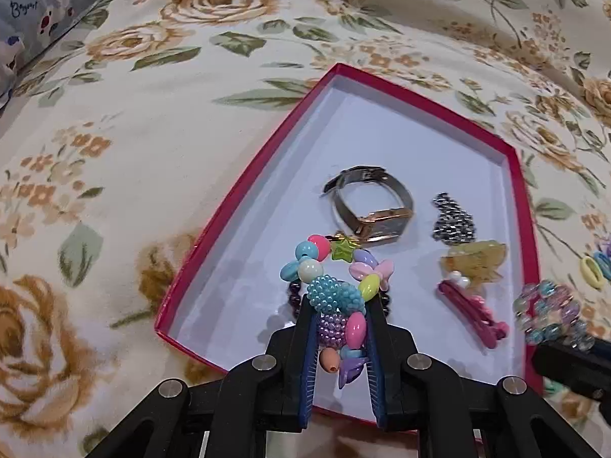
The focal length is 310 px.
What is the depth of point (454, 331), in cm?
18.3
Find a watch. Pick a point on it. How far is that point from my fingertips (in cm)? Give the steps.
Where the fingertips would meet: at (339, 305), depth ≈ 13.1 cm
Watch: at (382, 226), depth ≈ 19.9 cm
Ahead = object depth - fingertip depth = 19.9 - 13.1 = 6.8 cm
Right of the fingertips ≈ 2.7 cm
Down from the fingertips ≈ -3.3 cm
Distance = √(ahead² + right² + down²) = √(6.8² + 2.7² + (-3.3)²) = 8.0 cm
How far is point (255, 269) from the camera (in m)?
0.175
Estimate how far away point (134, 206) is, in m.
0.192
